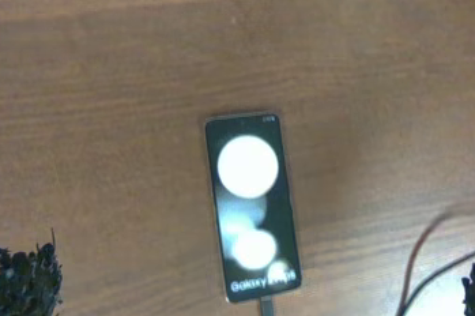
[request] Would a 15 centimetres slot accommodate the phone widthwise?
[reply] yes
[request] What would a ruler say the phone is, lengthwise? No need to be exact. Say it as you would aloud.
[reply] sixteen centimetres
[request] Find the distance between the phone and the camera. No need to be exact. Say it as you would aloud.
[reply] forty-one centimetres
